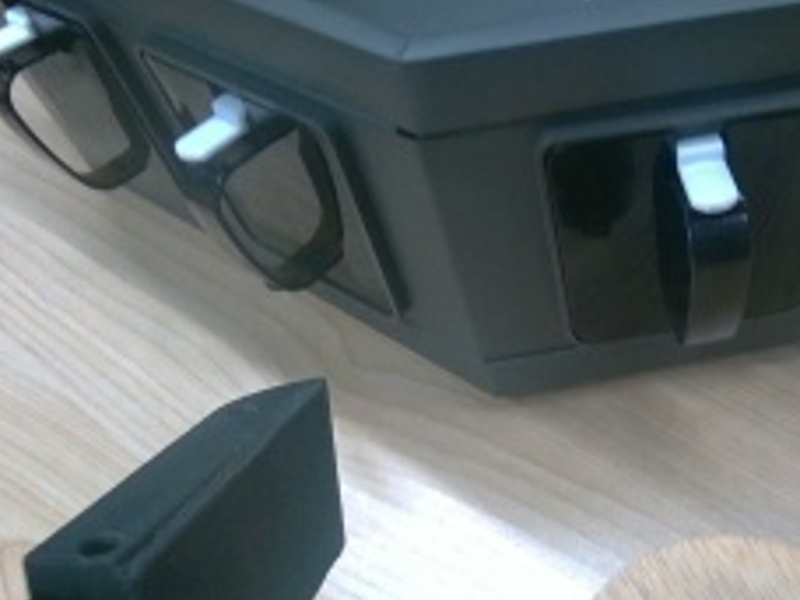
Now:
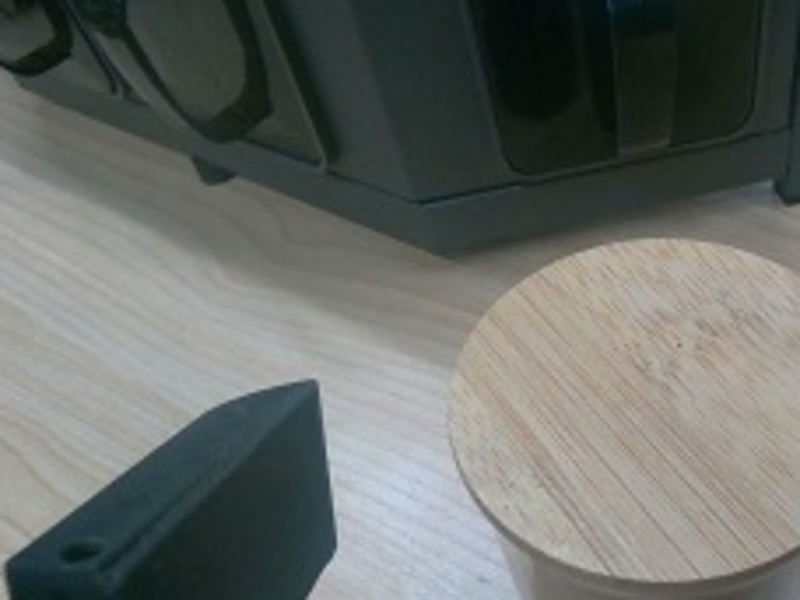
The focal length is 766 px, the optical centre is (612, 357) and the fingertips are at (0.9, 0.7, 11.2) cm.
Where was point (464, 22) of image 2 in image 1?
[544, 228]
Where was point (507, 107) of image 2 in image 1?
[577, 291]
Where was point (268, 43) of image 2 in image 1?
[346, 205]
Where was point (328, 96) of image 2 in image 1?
[405, 267]
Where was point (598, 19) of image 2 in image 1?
[676, 237]
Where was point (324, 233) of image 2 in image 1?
[386, 357]
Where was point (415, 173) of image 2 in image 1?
[484, 341]
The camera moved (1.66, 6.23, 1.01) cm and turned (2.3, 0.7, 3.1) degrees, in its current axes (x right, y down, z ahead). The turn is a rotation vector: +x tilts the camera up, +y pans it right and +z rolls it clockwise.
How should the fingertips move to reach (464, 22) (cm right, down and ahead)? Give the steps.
In image 1: (544, 228)
Lens distortion: small
With the camera's turn undone = (544, 228) rotated by (-2.3, -0.7, -3.1) degrees = (529, 263)
Shift in y = 263 - 22 = 241 px
Pixels from centre = 263 - 357 = -94 px
Depth = (focal length × move down - pixels from centre × move ahead) / shift = (766 × 6.23 - (-94) × 1.01) / 241 = (4772.18 - (-94.94)) / 241 = 4867.12 / 241 = 20.2 cm
Right of the camera = (x - centre x) × depth / focal length = (464 - 612) × 20.2 / 766 = -3.9 cm
Down from the camera = (y - centre y) × depth / focal length = (22 - 357) × 20.2 / 766 = -8.8 cm
From the fingertips = (right, down, depth) - fingertips = (-3.9, -8.8, 20.2) - (0.9, 0.7, 11.2) = (-4.8, -9.5, 9.0) cm
Would closing now pinch that exact spot? no
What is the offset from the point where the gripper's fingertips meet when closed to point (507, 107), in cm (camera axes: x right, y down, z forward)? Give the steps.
In image 1: (577, 291)
Lens distortion: small
With the camera's turn undone = (577, 291) rotated by (-2.3, -0.7, -3.1) degrees = (565, 324)
Shift in y = 324 - 107 = 217 px
Pixels from centre = 324 - 357 = -33 px
Depth = (focal length × move down - pixels from centre × move ahead) / shift = (766 × 6.23 - (-33) × 1.01) / 217 = (4772.18 - (-33.33)) / 217 = 4805.51 / 217 = 22.1 cm
Right of the camera = (x - centre x) × depth / focal length = (507 - 612) × 22.1 / 766 = -3.0 cm
Down from the camera = (y - centre y) × depth / focal length = (107 - 357) × 22.1 / 766 = -7.2 cm
From the fingertips = (right, down, depth) - fingertips = (-3.0, -7.2, 22.1) - (0.9, 0.7, 11.2) = (-3.9, -7.9, 10.9) cm
Would closing now pinch that exact spot? no
